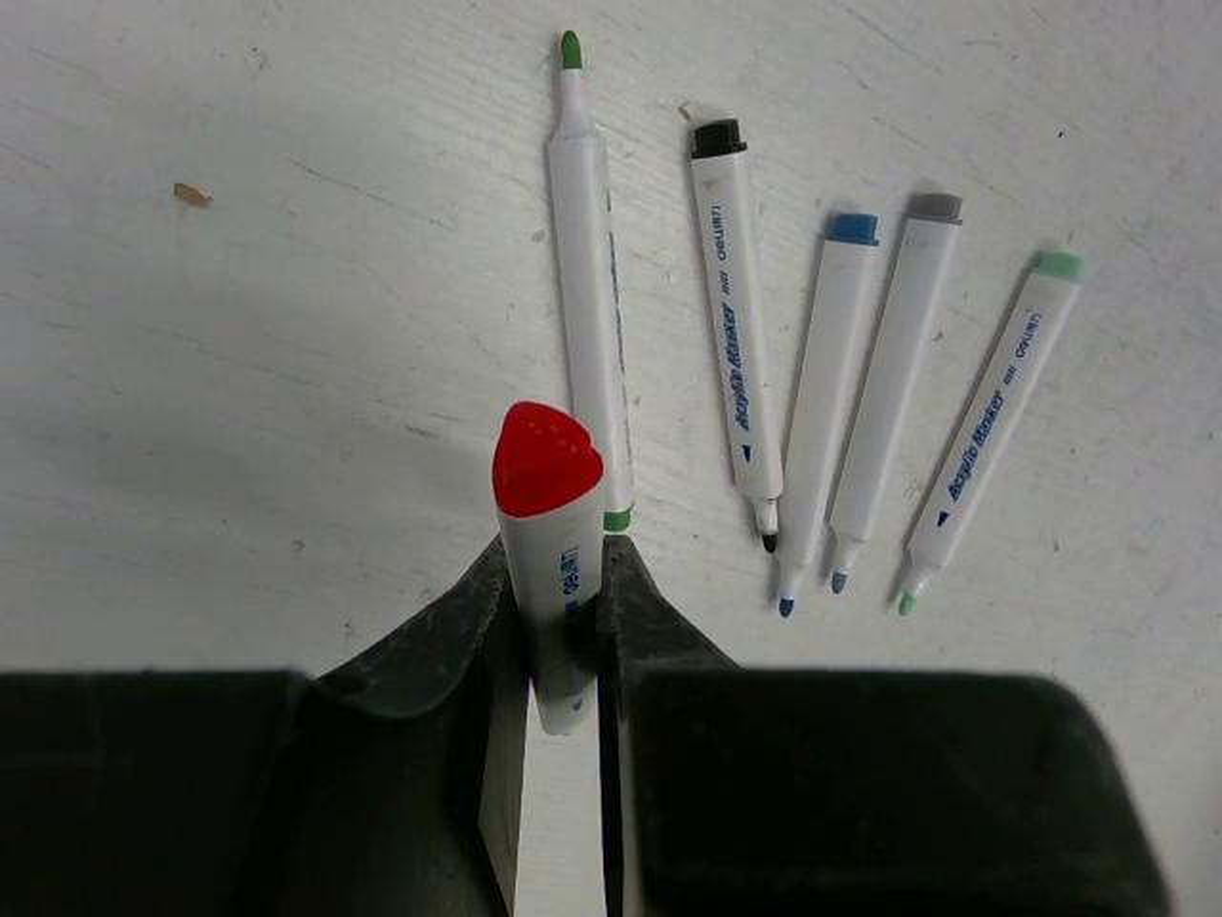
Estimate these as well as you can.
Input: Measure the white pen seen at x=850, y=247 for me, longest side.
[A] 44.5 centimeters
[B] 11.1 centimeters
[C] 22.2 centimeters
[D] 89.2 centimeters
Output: [B] 11.1 centimeters
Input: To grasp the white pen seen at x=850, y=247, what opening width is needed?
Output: 1.3 centimeters
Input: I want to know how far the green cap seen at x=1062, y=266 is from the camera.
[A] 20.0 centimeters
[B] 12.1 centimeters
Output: [A] 20.0 centimeters
